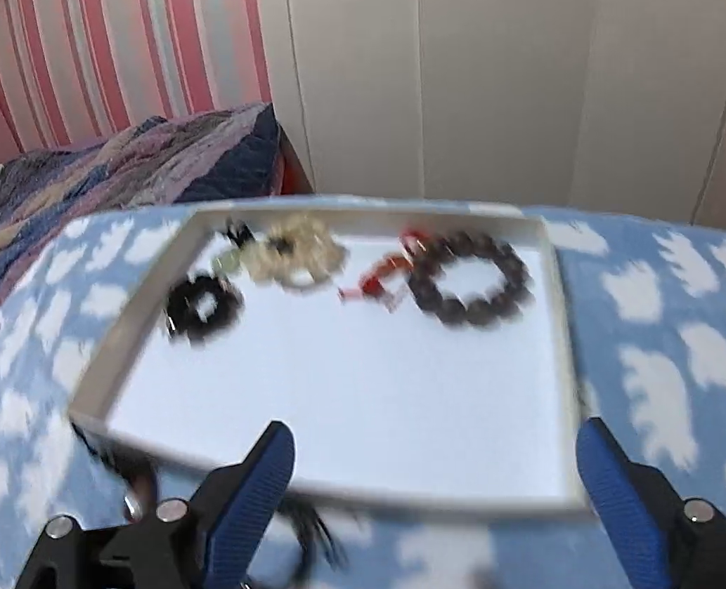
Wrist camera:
Estimate how far from the lens the surface at <421, 401> is. A rough figure will do. Reply in plain English.
Answer: Maybe 10 inches.
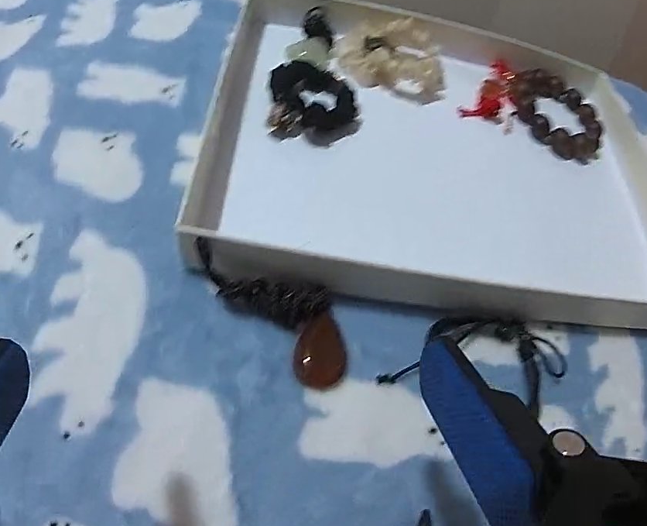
Estimate how far from the lens the surface at <186, 145> is. A rough figure will do. Reply in plain English.
Answer: Maybe 11 inches.
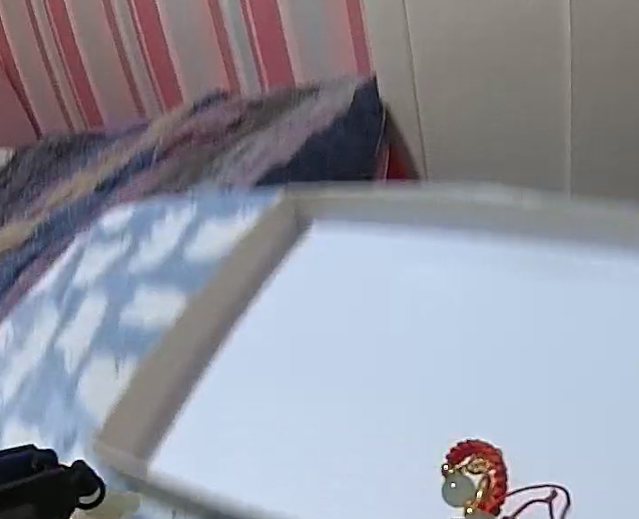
Estimate how far from the lens the surface at <576, 101> is. A rough figure will do. Reply in plain English.
Answer: Maybe 38 inches.
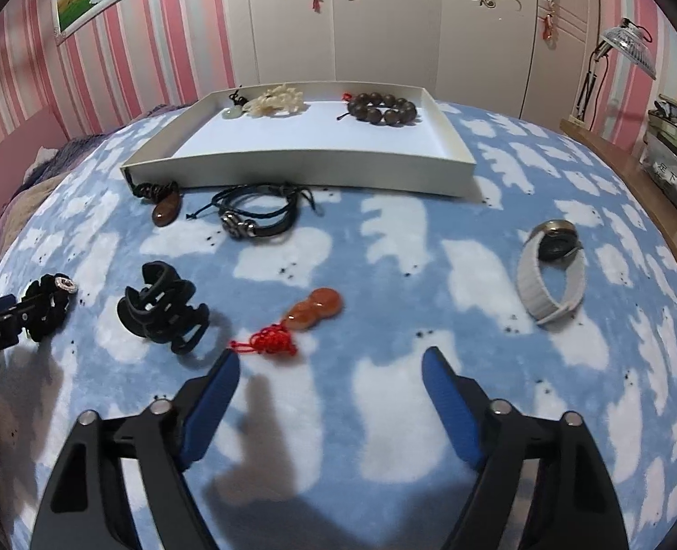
Estimate how far from the lens the surface at <207, 439> is. A rough figure will do. Reply in plain English.
Answer: Maybe 3 inches.
